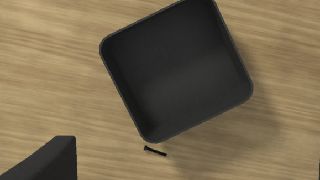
<question>Does the direction the gripper faces take it within 2.4 centimetres of the bin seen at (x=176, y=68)? Return a boolean.</question>
<answer>true</answer>
<question>Along the gripper's pointing direction, how far is the fingertip plane from the bin, in cm? A rough figure will do.</question>
<answer>32 centimetres</answer>
